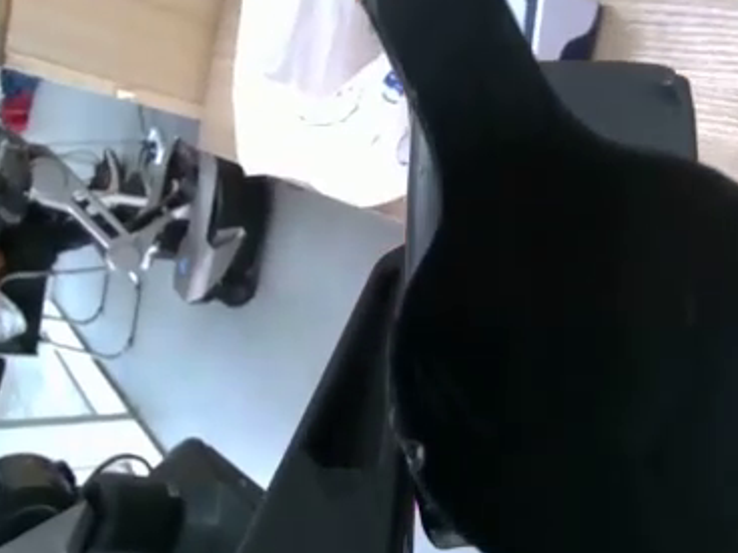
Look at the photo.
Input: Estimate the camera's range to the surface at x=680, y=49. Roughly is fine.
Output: 42 cm
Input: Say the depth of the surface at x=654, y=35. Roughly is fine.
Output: 44 cm
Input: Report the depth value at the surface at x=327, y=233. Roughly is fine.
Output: 213 cm
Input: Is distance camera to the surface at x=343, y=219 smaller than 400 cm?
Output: yes
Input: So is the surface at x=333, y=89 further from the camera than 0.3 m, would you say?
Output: yes
